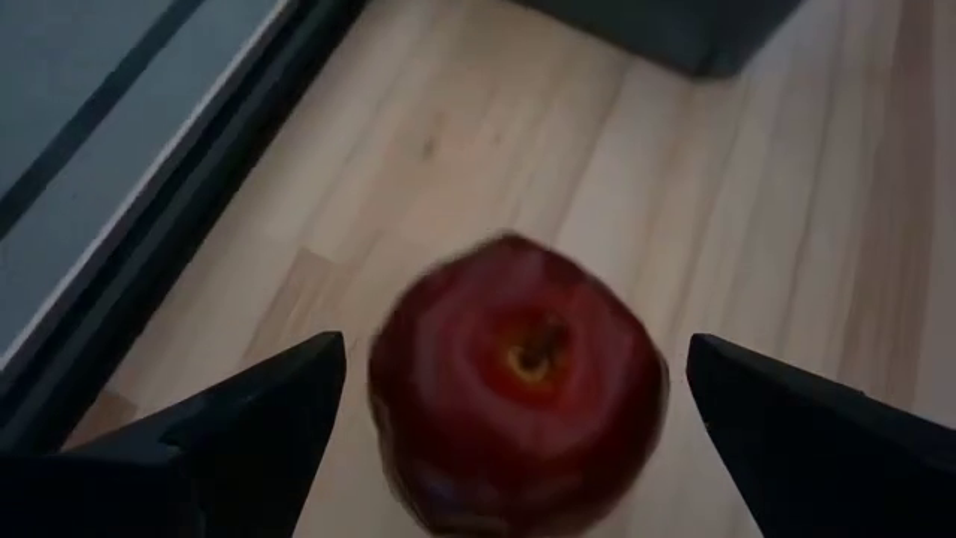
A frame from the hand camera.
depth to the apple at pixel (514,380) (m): 0.09
